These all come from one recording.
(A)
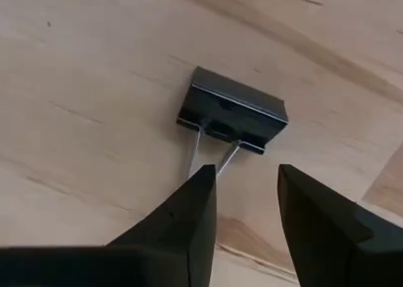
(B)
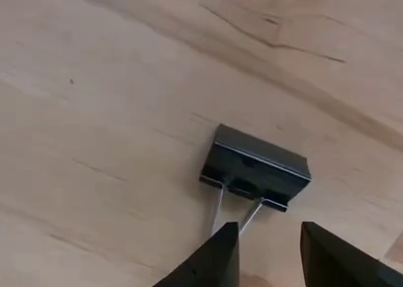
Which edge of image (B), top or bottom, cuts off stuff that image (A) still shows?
bottom

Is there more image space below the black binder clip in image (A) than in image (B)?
yes

